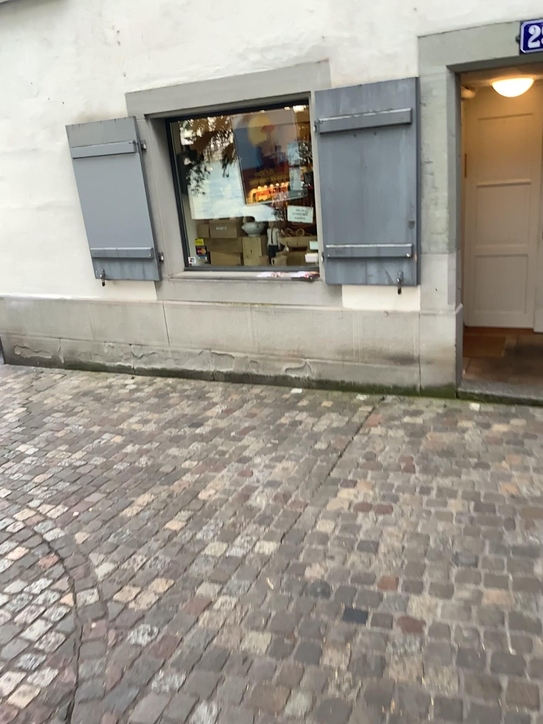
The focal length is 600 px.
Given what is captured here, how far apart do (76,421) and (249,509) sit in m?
1.92

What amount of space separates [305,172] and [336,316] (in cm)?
105

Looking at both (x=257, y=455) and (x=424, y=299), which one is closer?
(x=257, y=455)

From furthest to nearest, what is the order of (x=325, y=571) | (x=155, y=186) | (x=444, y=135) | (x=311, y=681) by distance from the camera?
(x=155, y=186) → (x=444, y=135) → (x=325, y=571) → (x=311, y=681)

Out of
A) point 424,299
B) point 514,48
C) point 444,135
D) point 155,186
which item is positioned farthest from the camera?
point 155,186

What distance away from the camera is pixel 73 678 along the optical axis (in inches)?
78.9

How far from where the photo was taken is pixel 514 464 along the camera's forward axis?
3037mm

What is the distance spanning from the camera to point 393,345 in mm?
4133

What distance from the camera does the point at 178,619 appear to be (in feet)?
7.25

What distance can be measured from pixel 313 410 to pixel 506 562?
1.89 metres

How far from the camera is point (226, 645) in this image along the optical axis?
2.05 meters

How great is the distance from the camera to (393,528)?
8.55 feet

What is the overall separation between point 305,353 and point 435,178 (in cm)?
152

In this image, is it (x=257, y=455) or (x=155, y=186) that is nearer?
(x=257, y=455)

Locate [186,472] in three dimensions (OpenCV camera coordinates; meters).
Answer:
(-0.47, 0.66, 3.36)

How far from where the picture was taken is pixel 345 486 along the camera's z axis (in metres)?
3.01

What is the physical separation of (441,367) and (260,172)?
1.98m

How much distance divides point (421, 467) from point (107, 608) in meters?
1.67

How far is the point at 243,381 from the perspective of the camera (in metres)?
4.69

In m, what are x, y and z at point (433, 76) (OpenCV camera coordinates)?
(0.94, -1.60, 3.46)

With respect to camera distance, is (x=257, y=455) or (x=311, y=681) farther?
(x=257, y=455)

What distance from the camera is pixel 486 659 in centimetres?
188

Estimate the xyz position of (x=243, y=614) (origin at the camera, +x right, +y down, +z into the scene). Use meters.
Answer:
(-0.10, 0.95, 2.19)
